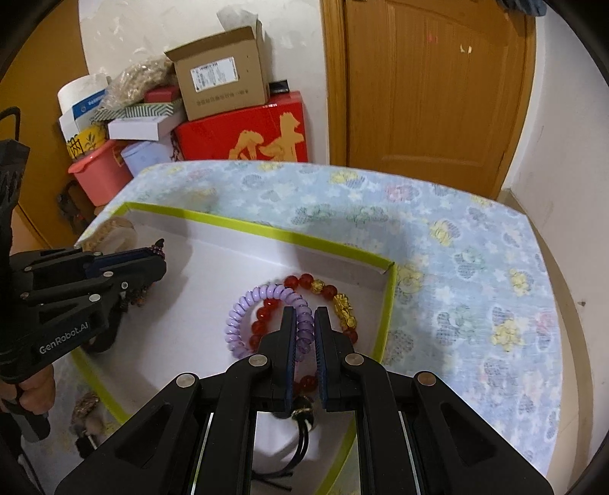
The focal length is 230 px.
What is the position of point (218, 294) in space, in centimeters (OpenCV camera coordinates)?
(-6.0, 2.8, 15.8)

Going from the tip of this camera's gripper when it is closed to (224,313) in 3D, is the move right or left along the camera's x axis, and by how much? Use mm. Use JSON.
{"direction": "left", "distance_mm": 54}

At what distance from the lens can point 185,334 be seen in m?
0.139

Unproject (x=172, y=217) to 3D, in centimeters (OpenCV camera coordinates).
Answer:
(-11.7, -3.5, 18.5)

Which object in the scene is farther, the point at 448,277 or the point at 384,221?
the point at 384,221

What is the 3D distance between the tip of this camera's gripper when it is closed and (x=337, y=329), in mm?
21

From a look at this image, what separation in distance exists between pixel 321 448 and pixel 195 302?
12.7 centimetres

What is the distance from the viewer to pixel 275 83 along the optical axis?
0.610m

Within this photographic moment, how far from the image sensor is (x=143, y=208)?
0.644 ft

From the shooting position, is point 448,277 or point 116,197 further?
point 116,197

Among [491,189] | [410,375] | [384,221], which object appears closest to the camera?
[410,375]

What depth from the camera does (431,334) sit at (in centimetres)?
12.7

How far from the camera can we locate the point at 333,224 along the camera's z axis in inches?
7.63

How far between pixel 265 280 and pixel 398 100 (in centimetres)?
79.2

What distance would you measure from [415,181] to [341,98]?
0.614 metres

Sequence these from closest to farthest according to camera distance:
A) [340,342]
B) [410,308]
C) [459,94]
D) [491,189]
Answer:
[340,342], [410,308], [459,94], [491,189]

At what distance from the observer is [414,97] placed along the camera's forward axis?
1.969 ft

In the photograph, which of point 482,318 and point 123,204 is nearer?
point 482,318

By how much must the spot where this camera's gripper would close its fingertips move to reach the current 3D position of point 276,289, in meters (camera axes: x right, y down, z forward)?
(-0.017, -0.016, 0.011)

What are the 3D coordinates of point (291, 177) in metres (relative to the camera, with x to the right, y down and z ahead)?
(-0.013, -0.085, 0.243)

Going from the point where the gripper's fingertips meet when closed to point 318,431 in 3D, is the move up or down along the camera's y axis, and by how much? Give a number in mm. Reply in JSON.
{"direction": "down", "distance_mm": 56}

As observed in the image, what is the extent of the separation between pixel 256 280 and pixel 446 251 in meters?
0.151

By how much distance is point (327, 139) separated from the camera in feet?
2.604

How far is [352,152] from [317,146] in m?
0.133

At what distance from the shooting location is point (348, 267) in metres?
0.141

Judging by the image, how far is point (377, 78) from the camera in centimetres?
56.4

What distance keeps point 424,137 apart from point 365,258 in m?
0.853
